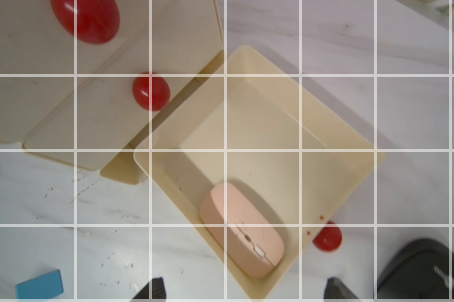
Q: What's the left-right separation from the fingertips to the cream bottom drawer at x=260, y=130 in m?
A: 0.019 meters right
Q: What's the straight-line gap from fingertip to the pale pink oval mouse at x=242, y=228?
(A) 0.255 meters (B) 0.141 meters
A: (B)
